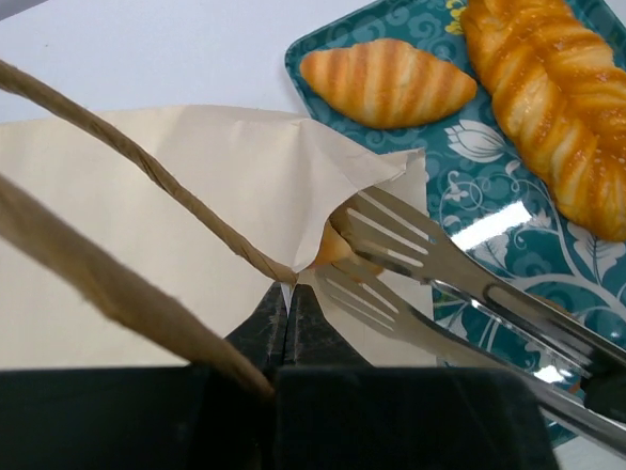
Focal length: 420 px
(1) What's the depth to pixel (393, 11)? I need it in cm. Format: JSON
Solution: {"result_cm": 38.3}
(2) I want to know how far pixel (413, 77) is from the camera. I need it in cm. Format: JSON
Solution: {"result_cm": 32.0}
(3) Find the distance between pixel (311, 347) and the camera. I need it in cm. Format: JSON
Solution: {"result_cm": 8.8}
